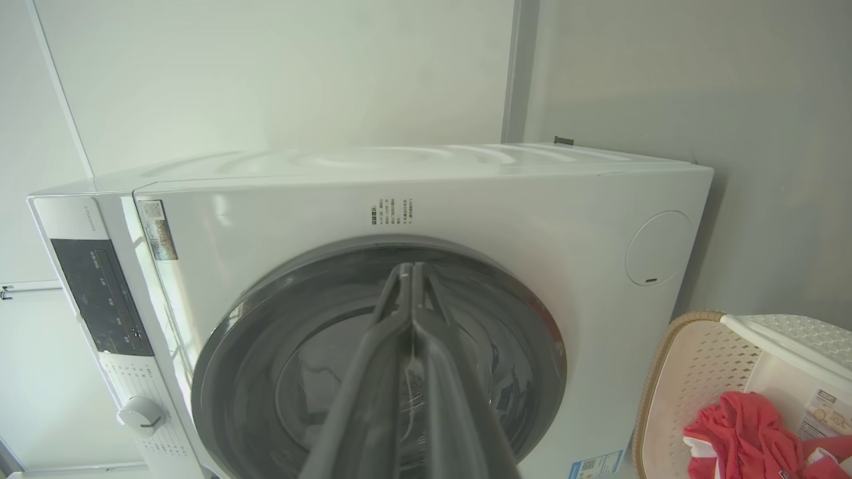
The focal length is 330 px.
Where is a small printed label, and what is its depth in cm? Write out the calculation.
Location: (391, 211)
Edges: (370, 211), (414, 211)
Size in the image = 414 − 370 = 44 px
True size ≈ 5.0 cm
Depth = focal length × true size / size in the image = 330 × 5.0 / 44 = 37.5 cm
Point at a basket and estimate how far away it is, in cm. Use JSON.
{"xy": [749, 364], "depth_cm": 39.6}
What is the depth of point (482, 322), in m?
0.438
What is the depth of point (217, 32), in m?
0.780
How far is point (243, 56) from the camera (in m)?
0.808
